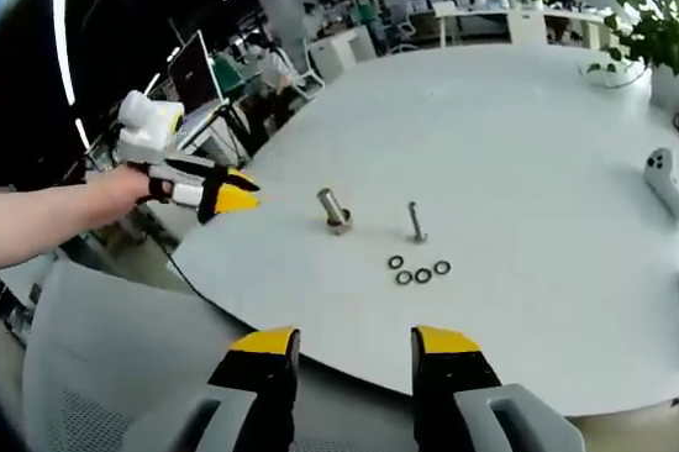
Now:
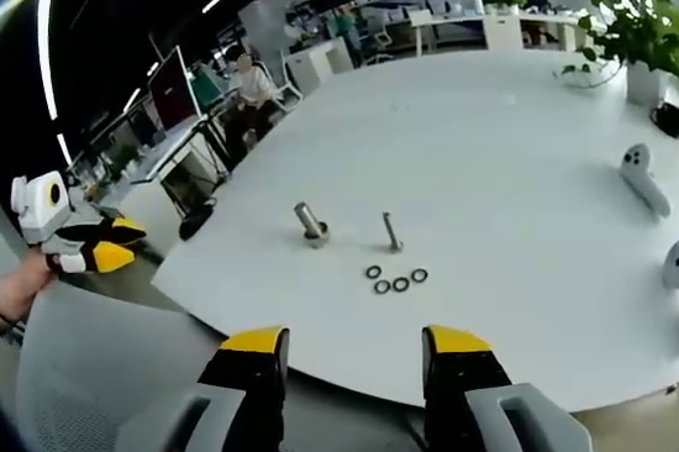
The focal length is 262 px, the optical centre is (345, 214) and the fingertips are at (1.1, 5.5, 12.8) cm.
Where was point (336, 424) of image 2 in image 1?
[352, 417]
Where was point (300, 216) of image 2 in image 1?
[323, 202]
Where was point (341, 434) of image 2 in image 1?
[357, 427]
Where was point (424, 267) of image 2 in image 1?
[447, 259]
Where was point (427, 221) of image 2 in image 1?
[450, 214]
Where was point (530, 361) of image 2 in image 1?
[541, 363]
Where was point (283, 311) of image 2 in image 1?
[300, 300]
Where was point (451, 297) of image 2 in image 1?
[471, 291]
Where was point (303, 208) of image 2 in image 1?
[326, 194]
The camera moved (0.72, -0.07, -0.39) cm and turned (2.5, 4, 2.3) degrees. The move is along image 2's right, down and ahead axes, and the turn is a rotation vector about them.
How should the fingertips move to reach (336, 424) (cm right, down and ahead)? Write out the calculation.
In image 1: (352, 417)
Lens distortion: too large to triangulate
Depth by eye ~ 18.8 cm
Right of the camera ~ -0.8 cm
Down from the camera ~ 19.8 cm
From the fingertips = (right, down, depth) - fingertips = (-0.8, 19.8, 18.8) - (1.1, 5.5, 12.8) = (-1.9, 14.3, 6.0) cm
If I closed now, would that point be between the fingertips? no
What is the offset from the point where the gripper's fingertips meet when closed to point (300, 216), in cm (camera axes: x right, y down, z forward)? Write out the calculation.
In image 1: (323, 202)
Lens distortion: small
Corrected for the turn = (323, 202) rotated by (-2.5, -4, -2.3) degrees = (304, 215)
Shift in x = 304 - 300 = 4 px, too small to triangulate
Depth by eye ~ 33.8 cm
Right of the camera = (x - centre x) * depth / focal length = (300 - 345) * 33.8 / 262 = -5.8 cm
Down from the camera = (y - centre y) * depth / focal length = (216 - 214) * 33.8 / 262 = 0.3 cm
From the fingertips = (right, down, depth) - fingertips = (-5.8, 0.3, 33.8) - (1.1, 5.5, 12.8) = (-6.9, -5.2, 21.0) cm
If I closed now, would that point be between the fingertips? no
